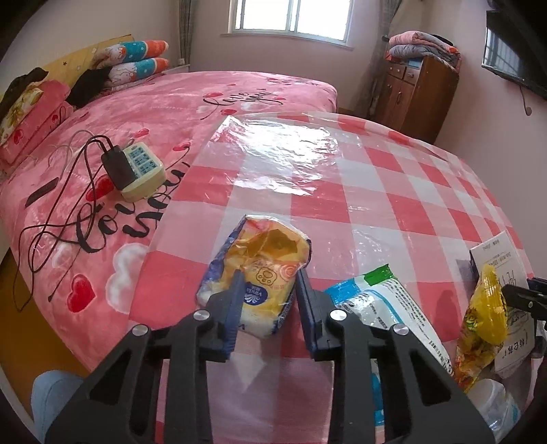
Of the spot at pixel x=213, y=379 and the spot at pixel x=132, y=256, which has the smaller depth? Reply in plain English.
Pretty sure it's the spot at pixel x=213, y=379.
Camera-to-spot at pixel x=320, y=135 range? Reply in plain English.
The depth is 11.6 in.
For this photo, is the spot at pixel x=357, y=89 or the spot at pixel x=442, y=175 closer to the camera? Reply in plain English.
The spot at pixel x=442, y=175, I think.
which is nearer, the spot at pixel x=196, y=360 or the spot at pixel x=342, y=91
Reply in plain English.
The spot at pixel x=196, y=360 is closer to the camera.
